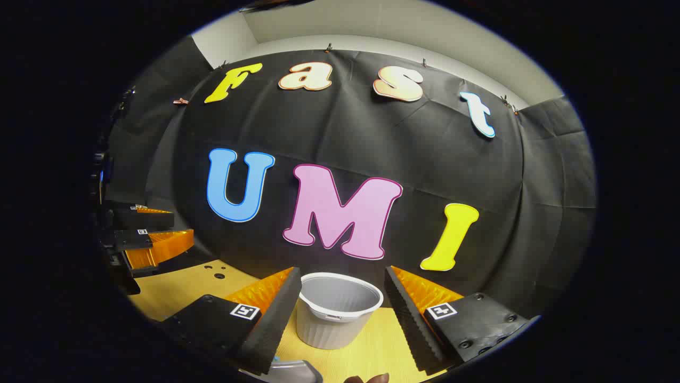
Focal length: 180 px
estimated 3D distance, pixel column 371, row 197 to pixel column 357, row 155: 15 cm
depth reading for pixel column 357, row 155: 52 cm
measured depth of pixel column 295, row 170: 54 cm
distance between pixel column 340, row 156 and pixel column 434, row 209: 37 cm
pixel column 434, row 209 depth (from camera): 51 cm
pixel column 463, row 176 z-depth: 49 cm
